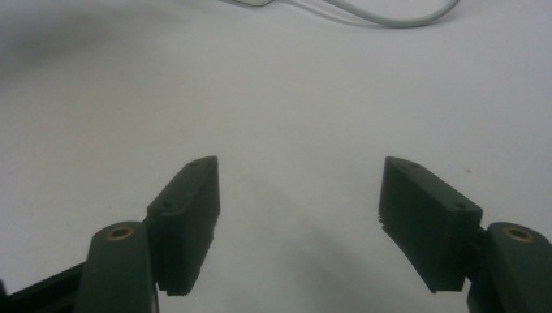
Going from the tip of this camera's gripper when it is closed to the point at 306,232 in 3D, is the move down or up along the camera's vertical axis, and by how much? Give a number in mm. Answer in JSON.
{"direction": "down", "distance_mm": 33}

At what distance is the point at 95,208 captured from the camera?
6.30 inches

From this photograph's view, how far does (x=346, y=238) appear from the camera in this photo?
5.63 inches

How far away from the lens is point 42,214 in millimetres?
159

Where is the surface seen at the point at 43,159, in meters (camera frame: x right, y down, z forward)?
(-0.152, 0.002, 0.185)

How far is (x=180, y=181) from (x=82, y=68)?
239mm

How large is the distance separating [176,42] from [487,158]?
0.268 metres

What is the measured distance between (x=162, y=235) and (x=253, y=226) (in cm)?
8.7

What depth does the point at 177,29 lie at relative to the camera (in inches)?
11.23

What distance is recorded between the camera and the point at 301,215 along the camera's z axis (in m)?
0.152

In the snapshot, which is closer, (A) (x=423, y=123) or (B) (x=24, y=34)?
(A) (x=423, y=123)

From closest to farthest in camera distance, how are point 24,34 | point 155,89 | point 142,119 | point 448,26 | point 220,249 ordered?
point 220,249 → point 142,119 → point 155,89 → point 448,26 → point 24,34

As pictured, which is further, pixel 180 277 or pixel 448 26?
pixel 448 26

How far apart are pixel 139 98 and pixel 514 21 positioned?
0.347 metres

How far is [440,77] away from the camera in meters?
0.220

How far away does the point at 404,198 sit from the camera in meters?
0.086

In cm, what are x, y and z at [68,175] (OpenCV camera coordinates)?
(-12.9, 1.2, 17.5)

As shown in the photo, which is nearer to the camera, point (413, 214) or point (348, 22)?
point (413, 214)

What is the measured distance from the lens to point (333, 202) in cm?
15.6

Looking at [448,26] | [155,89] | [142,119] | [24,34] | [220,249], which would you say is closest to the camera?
[220,249]

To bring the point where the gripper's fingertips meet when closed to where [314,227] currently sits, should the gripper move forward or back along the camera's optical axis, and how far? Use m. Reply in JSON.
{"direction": "forward", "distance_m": 0.035}

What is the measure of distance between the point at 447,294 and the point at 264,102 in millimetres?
157

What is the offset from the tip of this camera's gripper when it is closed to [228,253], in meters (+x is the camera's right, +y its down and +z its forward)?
(-0.032, 0.042, 0.028)

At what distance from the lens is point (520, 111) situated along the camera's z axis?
19.4 cm

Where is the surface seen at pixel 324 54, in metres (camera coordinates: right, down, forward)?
(0.043, -0.089, 0.247)

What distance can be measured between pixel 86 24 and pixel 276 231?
1.034 ft

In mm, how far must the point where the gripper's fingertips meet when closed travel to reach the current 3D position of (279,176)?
57
